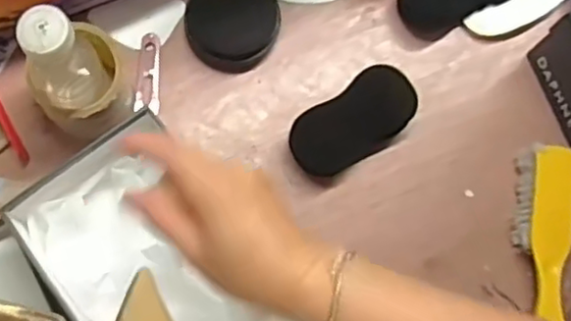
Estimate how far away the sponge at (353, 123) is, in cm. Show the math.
Endpoints: (295, 163), (411, 82)
Real size ~ 13.5 cm
Size in the image = sqrt((411 - 295)**2 + (163 - 82)**2) = 141 px
Focal length ~ 670 px
Depth = focal length * real size / size in the image = 670 * 13.5 / 141 = 64.1 cm
